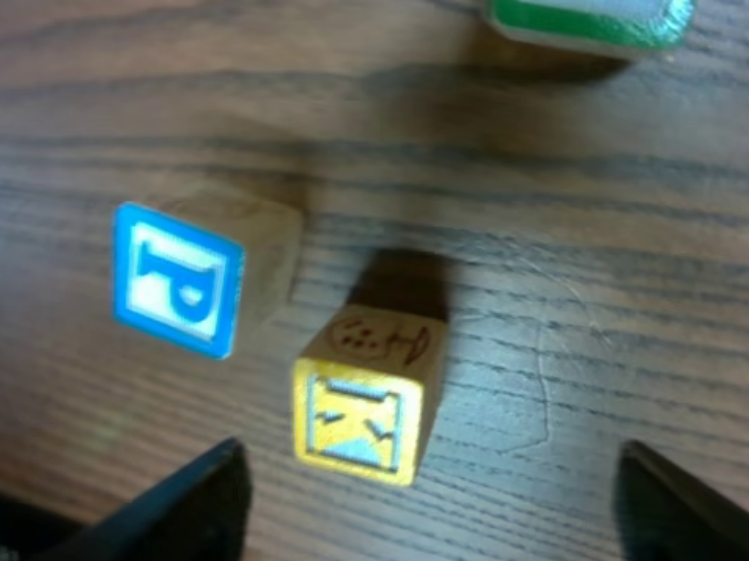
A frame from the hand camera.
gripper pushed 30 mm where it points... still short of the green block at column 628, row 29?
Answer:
No.
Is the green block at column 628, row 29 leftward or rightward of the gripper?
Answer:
right
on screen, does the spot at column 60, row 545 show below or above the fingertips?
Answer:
Below.
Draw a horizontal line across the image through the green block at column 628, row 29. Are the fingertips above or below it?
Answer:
Below.
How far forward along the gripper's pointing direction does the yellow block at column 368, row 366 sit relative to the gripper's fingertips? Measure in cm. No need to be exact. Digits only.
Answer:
2
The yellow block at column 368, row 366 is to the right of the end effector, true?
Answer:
No.
